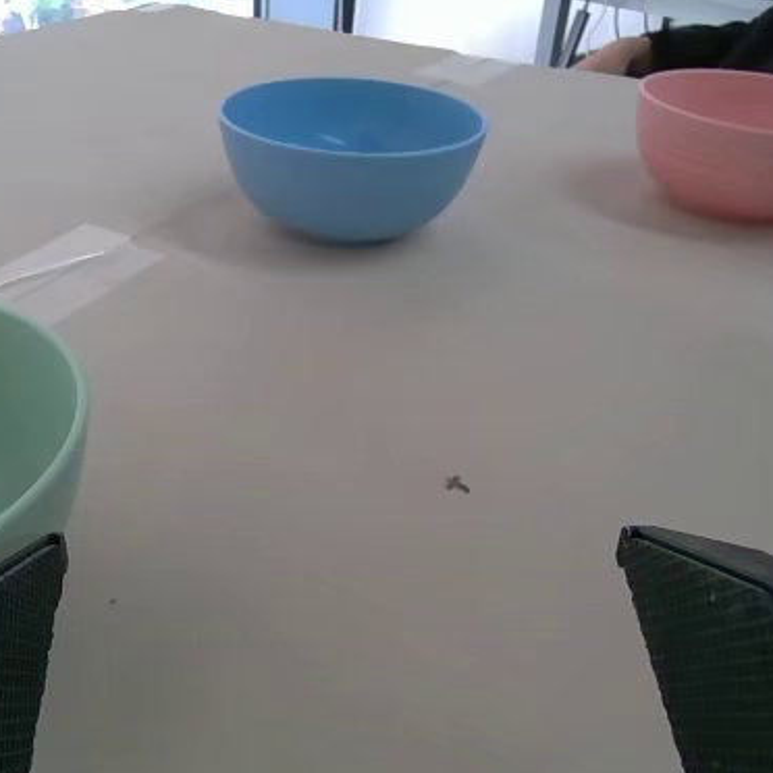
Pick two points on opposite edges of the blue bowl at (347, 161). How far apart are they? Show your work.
Physical size ≈ 11.2 cm
Endpoints: (231, 161), (474, 161)
Apparent size = 474 - 231 = 243 px
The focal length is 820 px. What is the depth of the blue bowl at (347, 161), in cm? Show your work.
Distance from the camera = focal length × physical size / apparent size = 820 × 11.2 / 243 = 37.8 cm
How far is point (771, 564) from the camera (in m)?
0.079
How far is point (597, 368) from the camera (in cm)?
32.4
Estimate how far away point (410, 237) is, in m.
0.422
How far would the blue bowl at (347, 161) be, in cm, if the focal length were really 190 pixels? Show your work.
Distance from the camera = focal length × physical size / apparent size = 190 × 11.2 / 243 = 8.8 cm
